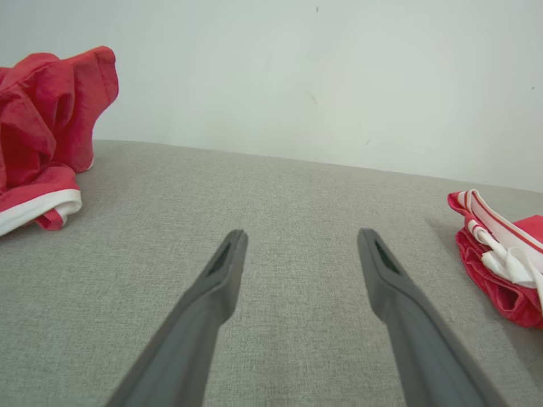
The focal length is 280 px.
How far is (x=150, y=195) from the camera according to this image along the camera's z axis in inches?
12.44

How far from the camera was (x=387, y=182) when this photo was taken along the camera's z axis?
1.383 ft

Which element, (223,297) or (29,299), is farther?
(29,299)

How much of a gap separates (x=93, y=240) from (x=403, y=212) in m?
0.333

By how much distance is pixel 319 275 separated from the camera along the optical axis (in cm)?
24.0

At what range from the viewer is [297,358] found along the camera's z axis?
0.602ft

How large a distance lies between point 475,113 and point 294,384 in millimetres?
761

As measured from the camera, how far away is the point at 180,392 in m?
0.057

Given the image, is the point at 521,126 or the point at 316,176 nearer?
the point at 316,176

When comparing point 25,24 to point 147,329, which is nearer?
point 147,329

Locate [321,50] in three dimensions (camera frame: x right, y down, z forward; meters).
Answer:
(0.105, -0.323, 0.568)

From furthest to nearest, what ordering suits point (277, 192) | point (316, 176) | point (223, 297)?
1. point (316, 176)
2. point (277, 192)
3. point (223, 297)

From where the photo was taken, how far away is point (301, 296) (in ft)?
0.725

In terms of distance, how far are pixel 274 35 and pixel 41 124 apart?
453mm

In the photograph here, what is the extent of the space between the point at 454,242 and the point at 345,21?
48.4 cm

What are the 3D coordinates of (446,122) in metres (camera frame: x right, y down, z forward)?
(0.436, -0.203, 0.653)

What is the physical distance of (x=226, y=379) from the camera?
170 mm

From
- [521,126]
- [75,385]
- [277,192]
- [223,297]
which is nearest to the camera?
[223,297]

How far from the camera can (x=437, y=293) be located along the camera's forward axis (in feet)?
0.782

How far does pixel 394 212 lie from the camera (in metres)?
0.338

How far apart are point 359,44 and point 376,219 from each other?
1.430 feet

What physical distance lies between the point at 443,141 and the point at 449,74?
0.165m

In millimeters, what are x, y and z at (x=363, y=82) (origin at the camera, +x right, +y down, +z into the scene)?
(207, -274, 603)
